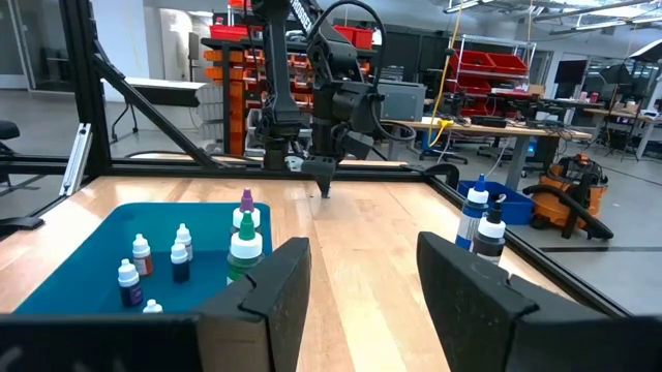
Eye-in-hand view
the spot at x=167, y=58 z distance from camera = 4.179 m.
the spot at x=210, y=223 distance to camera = 0.445 m.
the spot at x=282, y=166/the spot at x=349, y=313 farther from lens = The spot at x=282, y=166.
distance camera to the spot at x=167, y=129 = 0.689 m.
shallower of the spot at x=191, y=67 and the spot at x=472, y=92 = The spot at x=472, y=92.
